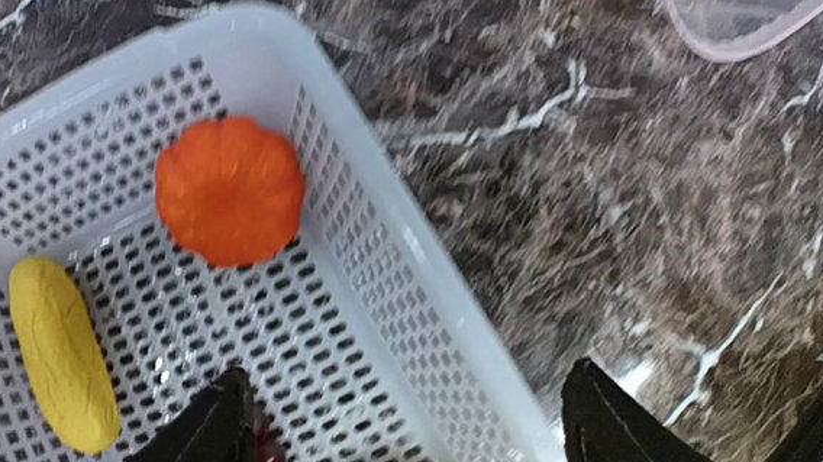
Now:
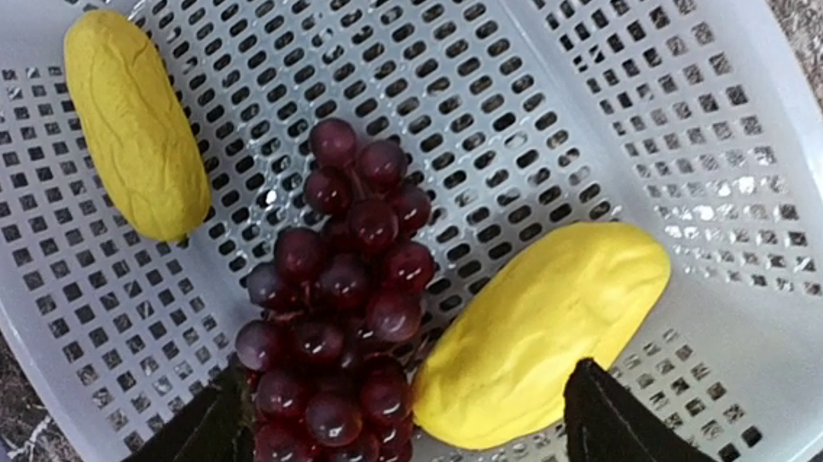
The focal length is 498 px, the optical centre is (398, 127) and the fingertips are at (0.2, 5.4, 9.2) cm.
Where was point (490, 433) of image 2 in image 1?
out of view
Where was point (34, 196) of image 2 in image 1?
out of view
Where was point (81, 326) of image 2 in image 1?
out of view
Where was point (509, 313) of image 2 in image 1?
out of view
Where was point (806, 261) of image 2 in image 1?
out of view
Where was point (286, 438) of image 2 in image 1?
out of view
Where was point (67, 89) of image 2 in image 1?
[10, 315]
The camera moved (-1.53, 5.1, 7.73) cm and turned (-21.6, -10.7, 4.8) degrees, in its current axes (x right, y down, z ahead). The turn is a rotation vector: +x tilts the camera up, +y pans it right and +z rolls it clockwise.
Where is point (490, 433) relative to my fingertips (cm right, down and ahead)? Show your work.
Match in image 1: out of view, so can't triangulate
Depth ≈ 16.1 cm
Right of the camera ≈ 3.4 cm
Down from the camera ≈ 11.5 cm
Offset = (right, down, depth) − fingertips = (3.4, 11.5, 16.1) − (0.2, 5.4, 9.2) = (3.2, 6.1, 6.9) cm
Would the fingertips close on that exact spot? no
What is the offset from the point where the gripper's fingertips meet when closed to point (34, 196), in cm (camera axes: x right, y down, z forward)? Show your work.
Match in image 1: out of view, so can't triangulate
Depth ≈ 16.8 cm
Right of the camera ≈ -15.3 cm
Down from the camera ≈ 2.9 cm
Offset = (right, down, depth) − fingertips = (-15.3, 2.9, 16.8) − (0.2, 5.4, 9.2) = (-15.5, -2.5, 7.6) cm
Would the fingertips close on that exact spot? no
